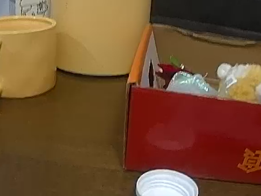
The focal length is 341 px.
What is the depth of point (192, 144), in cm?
23.9
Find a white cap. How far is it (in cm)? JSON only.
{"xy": [166, 192], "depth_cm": 21.4}
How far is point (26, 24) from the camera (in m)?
0.402
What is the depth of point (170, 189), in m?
0.217
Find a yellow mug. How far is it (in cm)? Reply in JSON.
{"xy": [13, 63], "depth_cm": 34.0}
